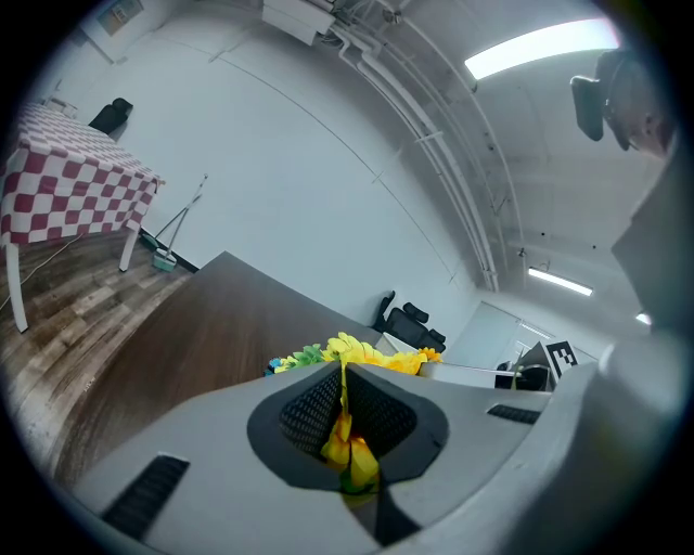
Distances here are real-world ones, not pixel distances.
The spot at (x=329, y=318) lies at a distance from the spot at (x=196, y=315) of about 0.52 m.
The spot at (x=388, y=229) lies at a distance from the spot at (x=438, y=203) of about 1.09 m.
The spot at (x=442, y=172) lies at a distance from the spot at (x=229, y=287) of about 2.41 m.
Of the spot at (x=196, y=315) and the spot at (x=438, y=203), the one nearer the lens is the spot at (x=196, y=315).
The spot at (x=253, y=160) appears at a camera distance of 1.28 m.
